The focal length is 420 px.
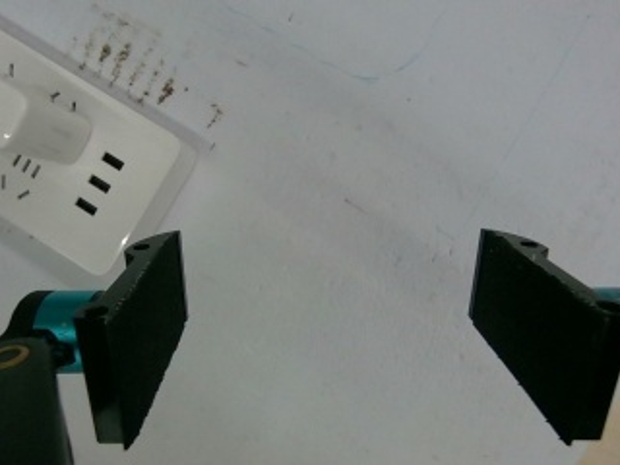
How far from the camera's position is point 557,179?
24.1 centimetres

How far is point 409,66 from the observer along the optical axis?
0.244 metres

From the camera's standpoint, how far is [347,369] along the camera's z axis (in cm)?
24.1

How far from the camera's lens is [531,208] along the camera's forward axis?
24.1 centimetres

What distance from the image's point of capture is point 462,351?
0.788 ft

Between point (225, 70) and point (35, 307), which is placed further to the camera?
point (225, 70)

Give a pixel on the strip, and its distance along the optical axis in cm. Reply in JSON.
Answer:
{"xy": [126, 204], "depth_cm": 21.4}

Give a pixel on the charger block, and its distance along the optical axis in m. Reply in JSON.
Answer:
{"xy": [4, 121], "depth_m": 0.171}

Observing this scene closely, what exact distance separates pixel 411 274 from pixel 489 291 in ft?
0.426

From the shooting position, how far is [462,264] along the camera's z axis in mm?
241

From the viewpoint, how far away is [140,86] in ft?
0.802

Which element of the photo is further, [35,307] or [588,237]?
[588,237]

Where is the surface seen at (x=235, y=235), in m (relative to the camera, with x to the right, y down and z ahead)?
(-0.044, 0.002, 0.243)

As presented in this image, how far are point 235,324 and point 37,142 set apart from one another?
139 mm

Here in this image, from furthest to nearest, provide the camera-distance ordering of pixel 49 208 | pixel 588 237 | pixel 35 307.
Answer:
pixel 588 237
pixel 49 208
pixel 35 307

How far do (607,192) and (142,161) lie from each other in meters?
0.253

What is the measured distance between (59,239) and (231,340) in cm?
10.9

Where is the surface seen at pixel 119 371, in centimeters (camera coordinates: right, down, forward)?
(-3.2, 2.4, 6.9)

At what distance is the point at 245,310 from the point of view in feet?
0.795
